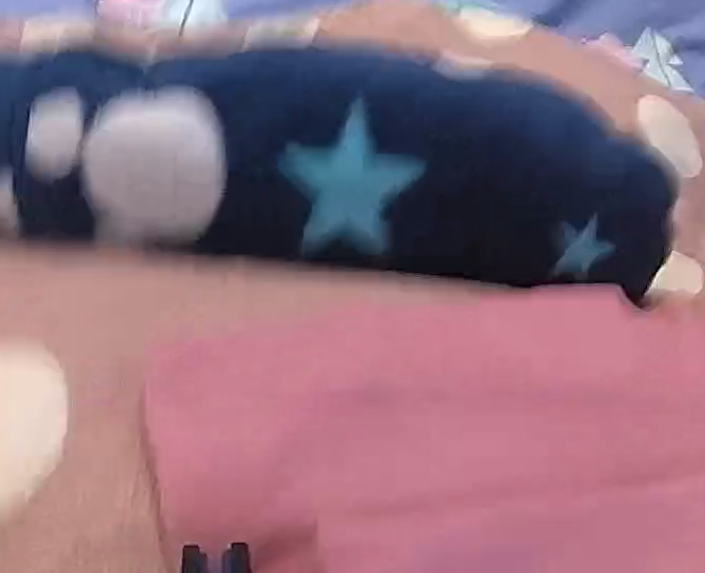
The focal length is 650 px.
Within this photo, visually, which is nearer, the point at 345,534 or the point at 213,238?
the point at 345,534

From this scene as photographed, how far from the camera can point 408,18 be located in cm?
50.0

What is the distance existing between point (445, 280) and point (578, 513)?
5.04 inches

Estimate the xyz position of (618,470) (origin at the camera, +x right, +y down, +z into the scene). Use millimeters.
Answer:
(71, 44, 154)

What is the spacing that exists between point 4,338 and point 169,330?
0.051 meters

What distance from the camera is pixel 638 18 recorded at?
2.606ft

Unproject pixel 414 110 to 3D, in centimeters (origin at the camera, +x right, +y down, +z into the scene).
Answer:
(2.6, -6.9, 24.6)

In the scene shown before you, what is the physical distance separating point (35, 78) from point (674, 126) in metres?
0.439

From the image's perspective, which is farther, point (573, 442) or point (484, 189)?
point (484, 189)

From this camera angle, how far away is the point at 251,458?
0.450ft

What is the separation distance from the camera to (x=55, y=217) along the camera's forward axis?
25.6 centimetres

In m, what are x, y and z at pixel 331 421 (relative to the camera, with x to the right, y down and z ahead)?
(-0.005, 0.031, 0.150)

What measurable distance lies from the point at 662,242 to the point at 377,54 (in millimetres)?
141

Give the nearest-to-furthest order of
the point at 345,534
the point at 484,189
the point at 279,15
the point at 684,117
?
1. the point at 345,534
2. the point at 484,189
3. the point at 684,117
4. the point at 279,15

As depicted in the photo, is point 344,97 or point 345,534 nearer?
point 345,534

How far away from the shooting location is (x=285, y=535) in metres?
0.123

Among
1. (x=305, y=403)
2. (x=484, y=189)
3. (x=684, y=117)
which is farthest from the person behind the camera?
(x=684, y=117)

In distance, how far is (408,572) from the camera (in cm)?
11.5

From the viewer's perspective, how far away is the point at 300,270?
0.816 feet

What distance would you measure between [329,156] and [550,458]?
141 millimetres

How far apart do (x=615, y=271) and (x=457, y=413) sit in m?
0.129

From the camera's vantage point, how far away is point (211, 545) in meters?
0.120

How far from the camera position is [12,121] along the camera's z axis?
0.800 ft
